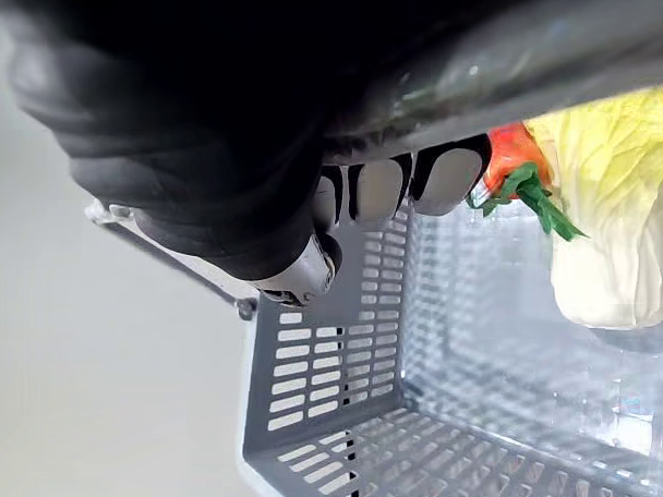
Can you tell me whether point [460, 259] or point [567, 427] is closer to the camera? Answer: point [567, 427]
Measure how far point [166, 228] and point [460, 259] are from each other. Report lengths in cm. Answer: 30.4 cm
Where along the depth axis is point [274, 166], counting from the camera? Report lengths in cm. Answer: 6.3 cm
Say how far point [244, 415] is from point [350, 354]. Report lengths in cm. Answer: 11.8 cm
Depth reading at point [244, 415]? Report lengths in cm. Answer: 24.9 cm
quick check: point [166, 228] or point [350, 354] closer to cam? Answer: point [166, 228]
